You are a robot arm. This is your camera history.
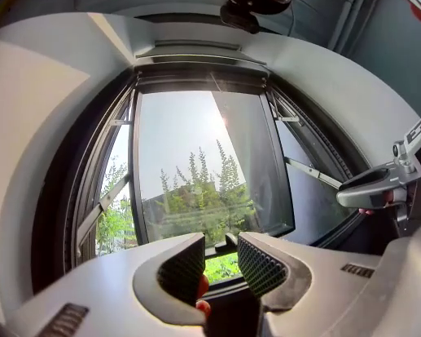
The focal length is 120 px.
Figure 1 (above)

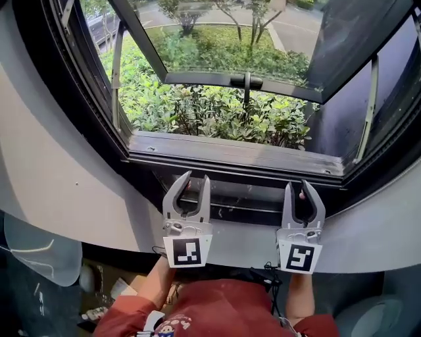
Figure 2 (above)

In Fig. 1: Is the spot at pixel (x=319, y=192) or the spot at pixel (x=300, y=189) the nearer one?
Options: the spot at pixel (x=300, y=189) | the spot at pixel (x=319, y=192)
the spot at pixel (x=319, y=192)
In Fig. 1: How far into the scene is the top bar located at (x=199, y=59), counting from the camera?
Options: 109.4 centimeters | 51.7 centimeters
51.7 centimeters
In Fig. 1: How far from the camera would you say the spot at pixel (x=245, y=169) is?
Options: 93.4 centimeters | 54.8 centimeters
54.8 centimeters
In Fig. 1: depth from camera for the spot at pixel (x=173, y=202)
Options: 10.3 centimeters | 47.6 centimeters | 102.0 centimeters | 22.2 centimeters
47.6 centimeters
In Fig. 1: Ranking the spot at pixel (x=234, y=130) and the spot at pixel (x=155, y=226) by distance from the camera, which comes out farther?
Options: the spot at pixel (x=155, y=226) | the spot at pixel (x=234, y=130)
the spot at pixel (x=234, y=130)
